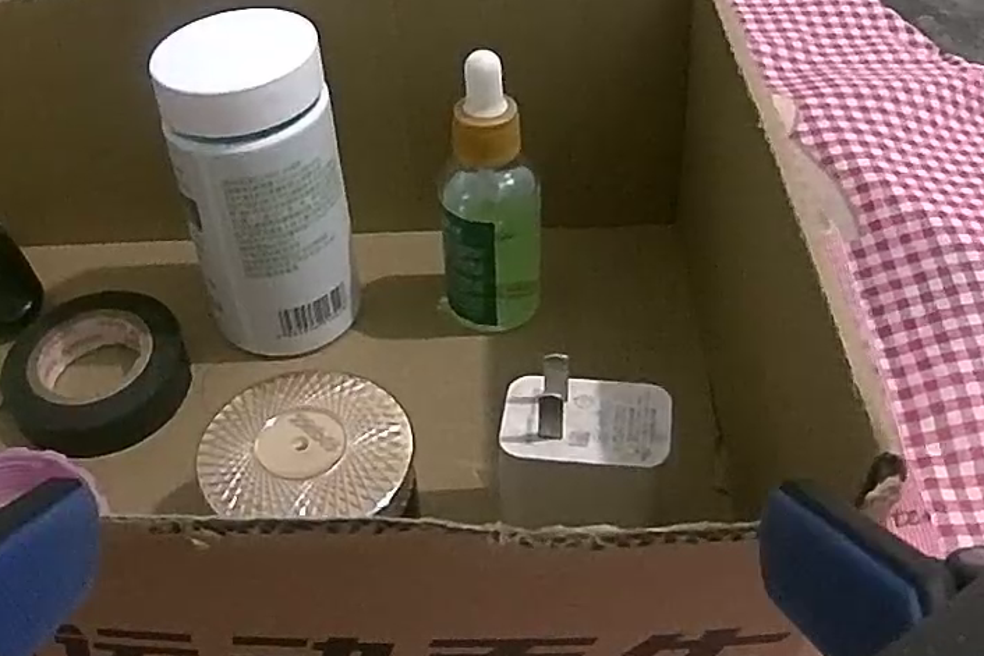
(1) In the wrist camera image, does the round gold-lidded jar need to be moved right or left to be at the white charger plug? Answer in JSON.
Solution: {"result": "right"}
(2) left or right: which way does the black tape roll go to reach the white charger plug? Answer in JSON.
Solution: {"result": "right"}
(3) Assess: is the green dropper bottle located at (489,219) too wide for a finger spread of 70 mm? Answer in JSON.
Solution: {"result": false}
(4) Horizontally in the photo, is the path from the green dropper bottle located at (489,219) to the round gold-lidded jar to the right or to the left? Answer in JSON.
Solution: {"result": "left"}
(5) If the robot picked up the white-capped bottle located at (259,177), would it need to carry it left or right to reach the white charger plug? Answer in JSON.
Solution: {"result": "right"}
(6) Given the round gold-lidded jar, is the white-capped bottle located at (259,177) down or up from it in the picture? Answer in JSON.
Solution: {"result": "up"}
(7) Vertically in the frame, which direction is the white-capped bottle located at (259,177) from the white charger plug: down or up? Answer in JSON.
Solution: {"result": "up"}
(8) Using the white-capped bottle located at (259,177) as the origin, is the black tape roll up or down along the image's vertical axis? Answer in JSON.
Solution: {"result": "down"}
